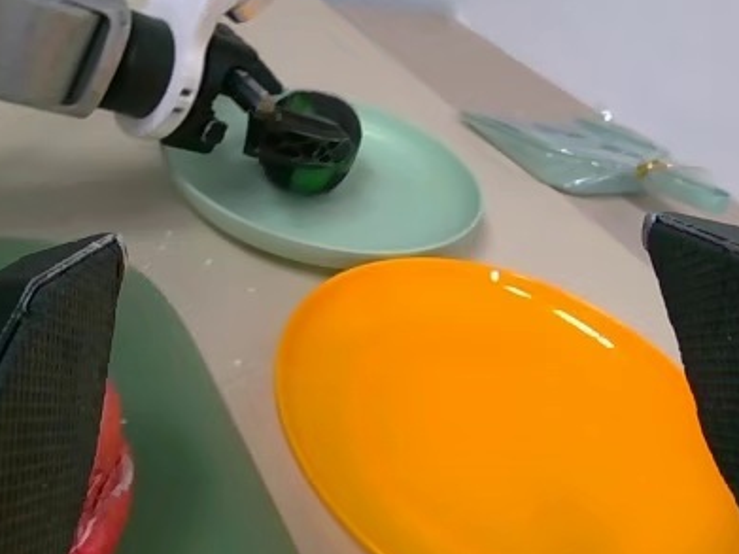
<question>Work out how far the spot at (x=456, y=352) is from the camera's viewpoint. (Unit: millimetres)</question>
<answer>349 millimetres</answer>
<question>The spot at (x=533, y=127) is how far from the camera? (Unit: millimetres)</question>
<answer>584 millimetres</answer>
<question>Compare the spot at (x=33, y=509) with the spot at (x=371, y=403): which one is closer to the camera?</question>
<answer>The spot at (x=33, y=509)</answer>
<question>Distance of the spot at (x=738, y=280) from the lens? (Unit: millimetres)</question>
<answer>84 millimetres</answer>
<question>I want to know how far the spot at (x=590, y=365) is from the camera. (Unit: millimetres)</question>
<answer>362 millimetres</answer>
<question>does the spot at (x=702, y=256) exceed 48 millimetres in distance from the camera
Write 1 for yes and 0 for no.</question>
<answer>1</answer>
